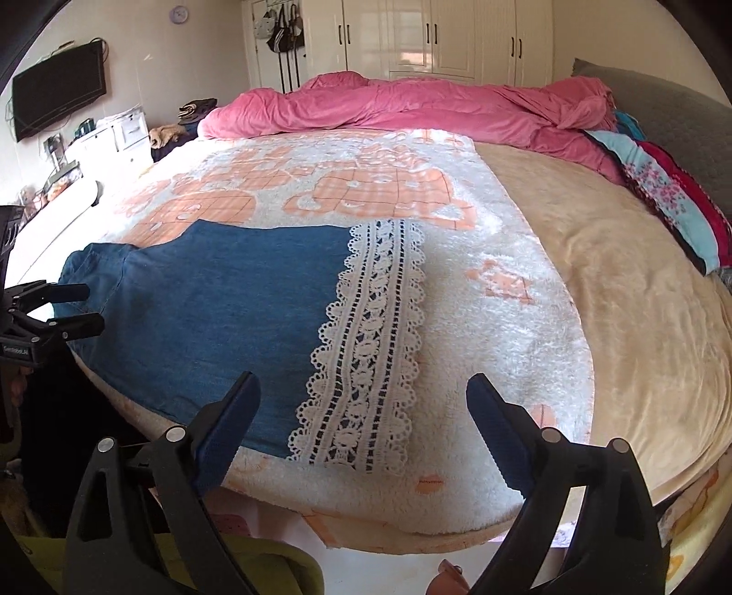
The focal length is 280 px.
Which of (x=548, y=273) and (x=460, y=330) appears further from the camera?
(x=548, y=273)

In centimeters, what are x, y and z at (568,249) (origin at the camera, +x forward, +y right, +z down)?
(27.9, 25.7, -6.5)

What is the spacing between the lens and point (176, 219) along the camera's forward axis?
38.8 centimetres

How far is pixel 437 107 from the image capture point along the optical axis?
0.69 m

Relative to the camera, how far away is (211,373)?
179 mm

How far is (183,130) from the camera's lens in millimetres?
1545

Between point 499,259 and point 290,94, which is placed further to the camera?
point 290,94

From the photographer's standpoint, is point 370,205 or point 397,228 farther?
point 370,205

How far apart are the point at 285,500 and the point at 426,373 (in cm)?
12.1

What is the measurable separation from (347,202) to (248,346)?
246 mm

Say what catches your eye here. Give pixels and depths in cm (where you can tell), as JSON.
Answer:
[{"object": "bed", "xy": [640, 320]}, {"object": "rumpled pink duvet", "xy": [411, 105], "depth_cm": 70.4}]

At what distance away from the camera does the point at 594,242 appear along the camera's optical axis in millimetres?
290

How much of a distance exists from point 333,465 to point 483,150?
721mm

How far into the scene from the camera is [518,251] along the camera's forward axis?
0.26 meters

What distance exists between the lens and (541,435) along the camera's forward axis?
64mm

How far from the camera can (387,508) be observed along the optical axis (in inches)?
5.04

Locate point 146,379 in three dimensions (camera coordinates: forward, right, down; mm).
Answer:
(175, -181, 65)

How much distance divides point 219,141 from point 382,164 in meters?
0.62
